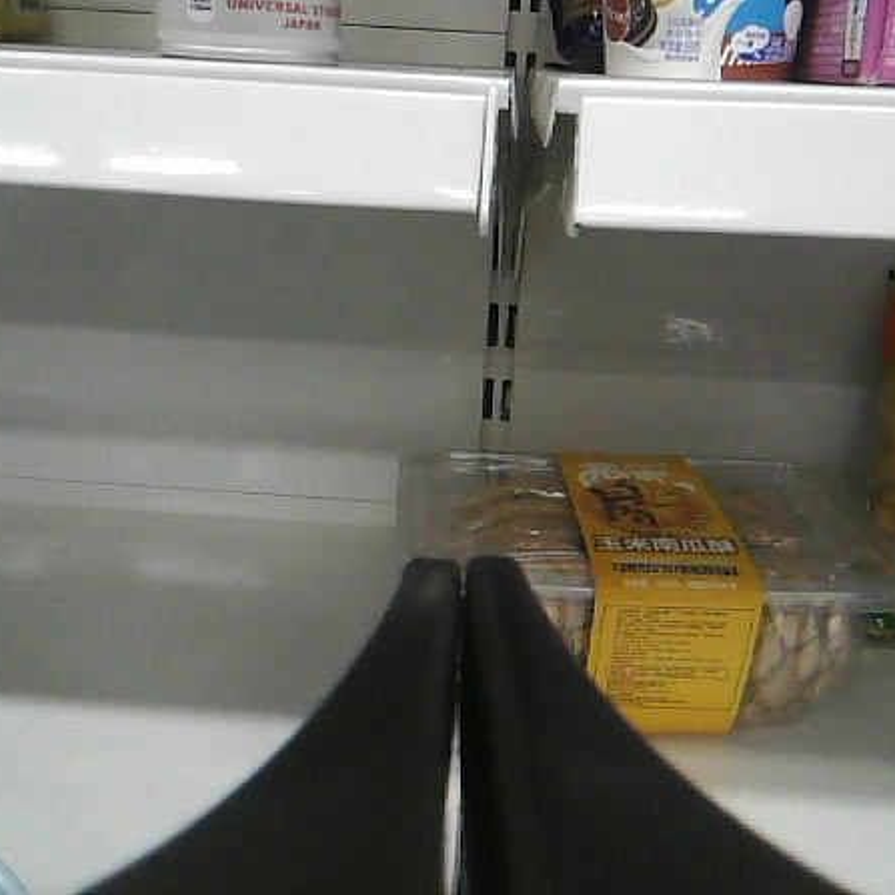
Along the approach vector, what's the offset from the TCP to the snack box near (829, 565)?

about 29.3 cm

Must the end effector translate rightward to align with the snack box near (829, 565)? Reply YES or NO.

YES

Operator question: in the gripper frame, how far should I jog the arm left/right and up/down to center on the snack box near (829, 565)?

17.0 cm right, 17.1 cm down

